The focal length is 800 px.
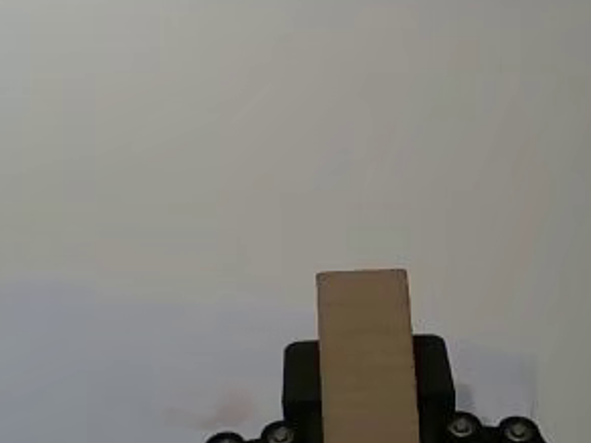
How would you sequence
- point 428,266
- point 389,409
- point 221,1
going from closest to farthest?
point 389,409 → point 428,266 → point 221,1

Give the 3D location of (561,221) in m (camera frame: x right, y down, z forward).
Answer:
(0.104, 0.000, 0.304)

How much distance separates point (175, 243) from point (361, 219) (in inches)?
3.04

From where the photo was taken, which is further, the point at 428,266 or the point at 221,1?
the point at 221,1

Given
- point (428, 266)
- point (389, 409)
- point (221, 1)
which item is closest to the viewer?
point (389, 409)

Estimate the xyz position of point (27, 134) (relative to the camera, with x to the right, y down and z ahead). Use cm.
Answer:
(-12.5, -4.1, 37.8)

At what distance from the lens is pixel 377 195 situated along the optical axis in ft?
1.069

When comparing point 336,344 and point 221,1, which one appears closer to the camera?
point 336,344

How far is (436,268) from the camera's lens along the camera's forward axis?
1.003ft

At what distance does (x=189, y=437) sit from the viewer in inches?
11.53

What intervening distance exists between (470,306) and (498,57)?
122 mm

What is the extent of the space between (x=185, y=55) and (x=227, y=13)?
0.032 meters

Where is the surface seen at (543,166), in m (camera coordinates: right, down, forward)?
(0.101, -0.022, 0.317)

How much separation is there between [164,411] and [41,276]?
0.084 meters

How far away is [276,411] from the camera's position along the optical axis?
0.955 ft

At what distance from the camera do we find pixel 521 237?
0.305 m

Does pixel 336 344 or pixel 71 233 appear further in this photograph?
pixel 71 233

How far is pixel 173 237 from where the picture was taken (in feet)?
1.099

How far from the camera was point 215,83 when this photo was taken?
37.2 centimetres

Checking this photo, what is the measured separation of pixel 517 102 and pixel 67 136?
0.670 ft

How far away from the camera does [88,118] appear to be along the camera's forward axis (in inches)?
14.78

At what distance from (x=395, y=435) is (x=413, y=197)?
7.21 inches

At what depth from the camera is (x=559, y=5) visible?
363mm
